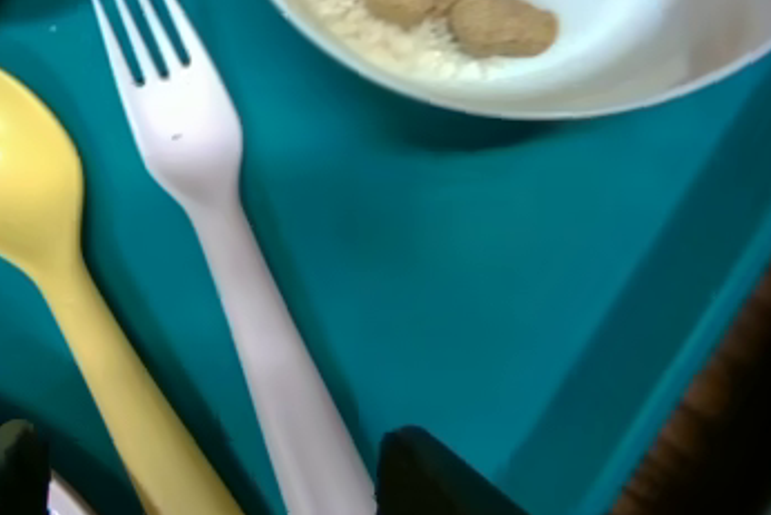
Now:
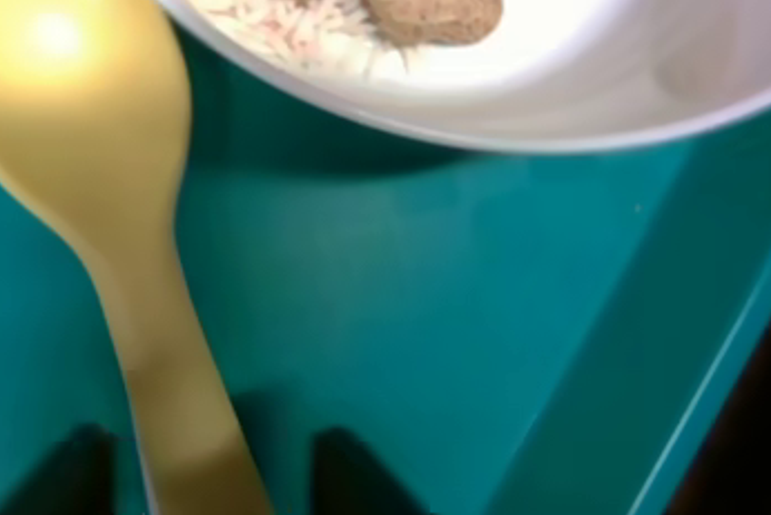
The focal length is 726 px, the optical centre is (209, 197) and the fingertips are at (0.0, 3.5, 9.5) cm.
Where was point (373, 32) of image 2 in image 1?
[457, 48]
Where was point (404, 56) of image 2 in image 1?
[481, 65]
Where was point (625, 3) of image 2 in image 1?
[659, 17]
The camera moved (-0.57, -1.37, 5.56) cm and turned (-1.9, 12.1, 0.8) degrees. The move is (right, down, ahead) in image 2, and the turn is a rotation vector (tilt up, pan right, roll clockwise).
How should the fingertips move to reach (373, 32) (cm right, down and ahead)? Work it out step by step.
Match in image 1: (457, 48)
Lens distortion: small
Without the rotation = (457, 48) rotated by (1.9, -12.1, -0.8) degrees = (294, 28)
Shift in x = 294 - 373 = -79 px
Pixels from centre = 294 - 209 = 85 px
Depth = (focal length * move right - pixels from centre * move ahead) / shift = (726 * (-0.57) - 85 * 5.56) / (-79) = (-413.82 - 472.6) / (-79) = -886.42 / (-79) = 11.2 cm
Right of the camera = (x - centre x) * depth / focal length = (373 - 209) * 11.2 / 726 = 2.5 cm
Down from the camera = (y - centre y) * depth / focal length = (32 - 197) * 11.2 / 726 = -2.5 cm
Offset = (right, down, depth) - fingertips = (2.5, -2.5, 11.2) - (0.0, 3.5, 9.5) = (2.5, -6.0, 1.7) cm
Between the fingers? no
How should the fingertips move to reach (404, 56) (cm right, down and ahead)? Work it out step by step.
Match in image 1: (481, 65)
Lens distortion: small
Without the rotation = (481, 65) rotated by (1.9, -12.1, -0.8) degrees = (316, 45)
Shift in x = 316 - 404 = -88 px
Pixels from centre = 316 - 209 = 107 px
Depth = (focal length * move right - pixels from centre * move ahead) / shift = (726 * (-0.57) - 107 * 5.56) / (-88) = (-413.82 - 594.92) / (-88) = -1008.74 / (-88) = 11.5 cm
Right of the camera = (x - centre x) * depth / focal length = (404 - 209) * 11.5 / 726 = 3.1 cm
Down from the camera = (y - centre y) * depth / focal length = (56 - 197) * 11.5 / 726 = -2.2 cm
Offset = (right, down, depth) - fingertips = (3.1, -2.2, 11.5) - (0.0, 3.5, 9.5) = (3.1, -5.7, 2.0) cm
Between the fingers? no
